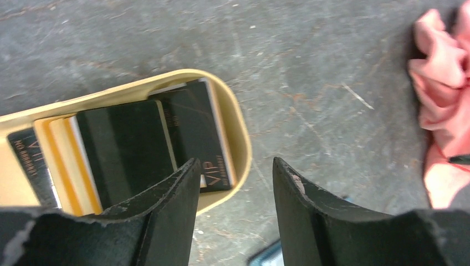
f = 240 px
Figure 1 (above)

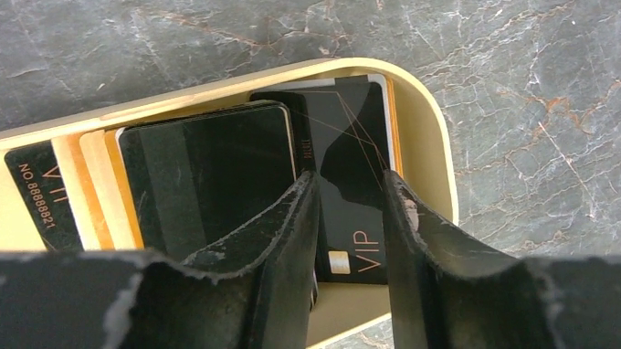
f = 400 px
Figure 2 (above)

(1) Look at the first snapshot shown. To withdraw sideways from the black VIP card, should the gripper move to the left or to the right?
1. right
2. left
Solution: 1
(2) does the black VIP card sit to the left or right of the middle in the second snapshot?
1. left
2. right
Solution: 1
